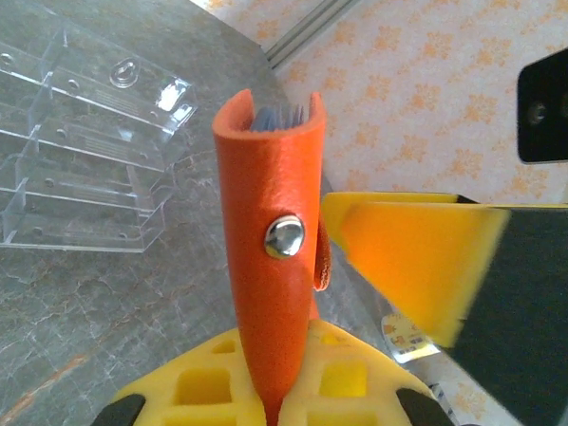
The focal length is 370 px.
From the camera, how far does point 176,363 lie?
0.236 feet

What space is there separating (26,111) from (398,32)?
2.209 feet

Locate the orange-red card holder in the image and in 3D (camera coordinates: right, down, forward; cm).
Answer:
(267, 264), at (-0.2, 0.7, 5.3)

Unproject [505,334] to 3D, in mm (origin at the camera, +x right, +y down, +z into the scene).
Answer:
(49, 27, 83)

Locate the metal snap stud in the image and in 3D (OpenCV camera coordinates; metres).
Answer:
(284, 236), at (0.000, 0.003, 0.051)

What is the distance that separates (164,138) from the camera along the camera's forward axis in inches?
11.48

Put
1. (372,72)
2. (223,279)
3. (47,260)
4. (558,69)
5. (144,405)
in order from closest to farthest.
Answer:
(144,405), (558,69), (47,260), (223,279), (372,72)

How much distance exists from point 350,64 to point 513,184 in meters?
0.38

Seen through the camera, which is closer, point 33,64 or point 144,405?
point 144,405

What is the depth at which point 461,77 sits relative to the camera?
25.46 inches

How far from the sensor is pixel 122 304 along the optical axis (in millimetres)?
265

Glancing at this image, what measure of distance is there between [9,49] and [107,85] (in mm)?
57

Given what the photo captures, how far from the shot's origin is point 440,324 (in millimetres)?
85

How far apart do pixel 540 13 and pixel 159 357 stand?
2.370ft

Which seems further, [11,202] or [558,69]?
[11,202]

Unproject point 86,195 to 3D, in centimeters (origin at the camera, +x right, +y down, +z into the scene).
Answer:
(-14.0, -1.2, 26.1)

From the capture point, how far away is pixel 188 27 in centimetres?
56.7

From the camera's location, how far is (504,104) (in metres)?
0.61

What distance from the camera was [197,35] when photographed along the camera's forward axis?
0.58 meters
